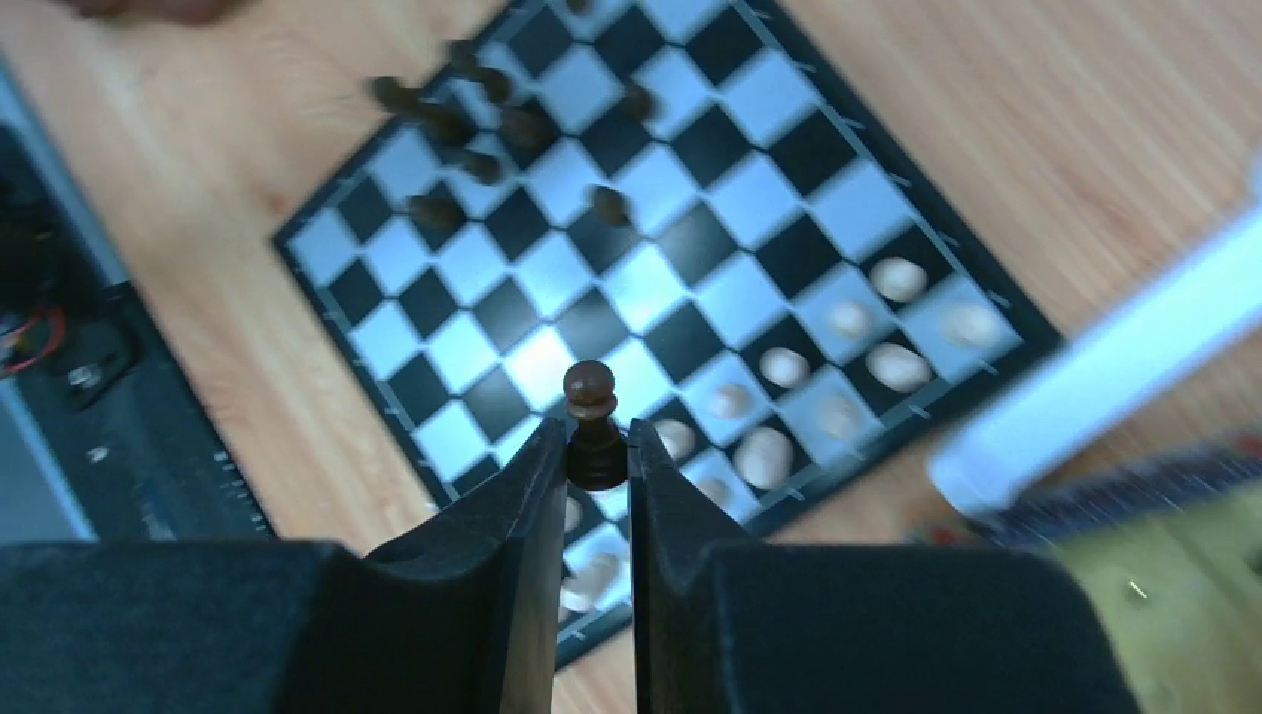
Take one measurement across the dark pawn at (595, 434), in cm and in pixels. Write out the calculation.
Physical size ≈ 2.9 cm
Endpoints: (591, 360), (598, 489)
Apparent size = √((598 - 591)² + (489 - 360)²) = 129 px
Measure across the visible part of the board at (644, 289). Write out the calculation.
Physical size ≈ 27.6 cm
Endpoints: (420, 476), (865, 107)
Apparent size = √((865 - 420)² + (476 - 107)²) = 578 px
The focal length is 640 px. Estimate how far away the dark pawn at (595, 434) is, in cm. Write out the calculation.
Distance = focal length · physical size / apparent size = 640 · 2.9 / 129 = 14.4 cm
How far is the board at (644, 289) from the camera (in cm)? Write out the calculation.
Distance = focal length · physical size / apparent size = 640 · 27.6 / 578 = 30.6 cm
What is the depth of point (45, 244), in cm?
40.4
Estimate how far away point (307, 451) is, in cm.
37.2
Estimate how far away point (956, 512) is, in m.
0.277
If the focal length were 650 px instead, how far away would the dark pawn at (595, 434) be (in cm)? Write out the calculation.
Distance = focal length · physical size / apparent size = 650 · 2.9 / 129 = 14.6 cm
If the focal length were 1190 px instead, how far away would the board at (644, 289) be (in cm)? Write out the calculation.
Distance = focal length · physical size / apparent size = 1190 · 27.6 / 578 = 56.8 cm
